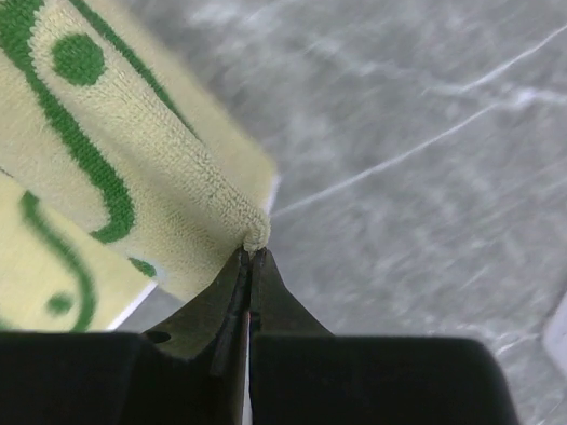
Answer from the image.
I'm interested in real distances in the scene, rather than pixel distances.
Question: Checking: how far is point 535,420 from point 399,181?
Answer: 33.7 cm

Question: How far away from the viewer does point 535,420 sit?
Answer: 43.5 cm

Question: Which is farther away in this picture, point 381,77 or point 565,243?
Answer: point 565,243

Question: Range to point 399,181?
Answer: 26.6 cm

